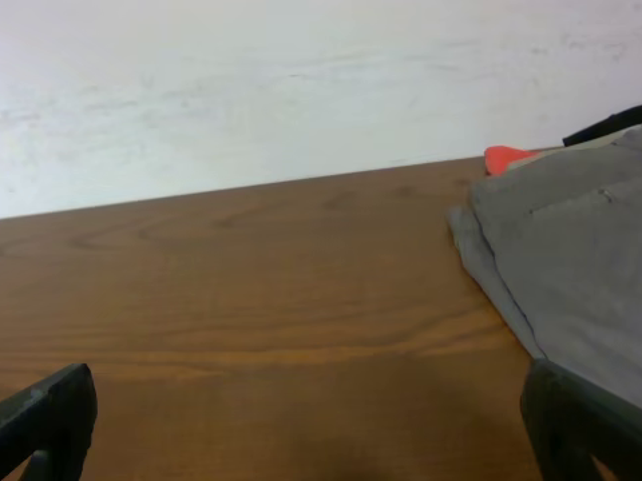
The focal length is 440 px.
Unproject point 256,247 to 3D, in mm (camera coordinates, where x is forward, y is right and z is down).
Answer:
(473, -71, 8)

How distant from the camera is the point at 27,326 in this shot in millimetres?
405

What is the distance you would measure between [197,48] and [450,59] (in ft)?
0.977

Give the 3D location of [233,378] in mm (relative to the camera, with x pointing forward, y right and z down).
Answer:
(321, -65, 103)

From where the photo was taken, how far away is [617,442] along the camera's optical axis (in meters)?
0.065

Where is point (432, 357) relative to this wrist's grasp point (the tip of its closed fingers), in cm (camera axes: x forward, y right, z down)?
(21.8, 8.3, 4.9)

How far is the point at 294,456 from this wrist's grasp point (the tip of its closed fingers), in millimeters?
193

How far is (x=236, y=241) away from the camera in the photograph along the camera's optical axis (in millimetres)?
489

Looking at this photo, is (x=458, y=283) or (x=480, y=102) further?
(x=480, y=102)

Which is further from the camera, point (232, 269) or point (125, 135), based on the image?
point (125, 135)

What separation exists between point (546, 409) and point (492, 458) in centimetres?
19.1

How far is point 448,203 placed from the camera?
0.494m

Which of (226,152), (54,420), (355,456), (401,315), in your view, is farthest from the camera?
(226,152)

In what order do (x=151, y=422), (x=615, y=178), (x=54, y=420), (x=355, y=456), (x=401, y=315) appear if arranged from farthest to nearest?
1. (x=615, y=178)
2. (x=401, y=315)
3. (x=151, y=422)
4. (x=355, y=456)
5. (x=54, y=420)

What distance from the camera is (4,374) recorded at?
35.4 cm

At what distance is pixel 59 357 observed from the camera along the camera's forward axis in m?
0.362

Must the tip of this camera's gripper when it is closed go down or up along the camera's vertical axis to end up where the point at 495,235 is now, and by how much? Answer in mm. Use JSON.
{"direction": "up", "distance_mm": 39}

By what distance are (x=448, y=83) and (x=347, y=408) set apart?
41.5 centimetres

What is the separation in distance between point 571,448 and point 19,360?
429mm

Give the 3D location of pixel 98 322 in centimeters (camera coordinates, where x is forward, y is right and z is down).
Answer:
(39.6, -20.8, 7.7)

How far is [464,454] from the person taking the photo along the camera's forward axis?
24.8cm

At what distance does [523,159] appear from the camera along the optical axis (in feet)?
1.606

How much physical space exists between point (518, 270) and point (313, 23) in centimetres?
34.0

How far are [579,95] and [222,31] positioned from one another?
0.448 m

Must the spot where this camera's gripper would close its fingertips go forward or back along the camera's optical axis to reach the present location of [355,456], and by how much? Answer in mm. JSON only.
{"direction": "forward", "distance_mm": 162}

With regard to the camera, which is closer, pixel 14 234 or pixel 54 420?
pixel 54 420

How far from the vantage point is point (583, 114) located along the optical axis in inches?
22.42
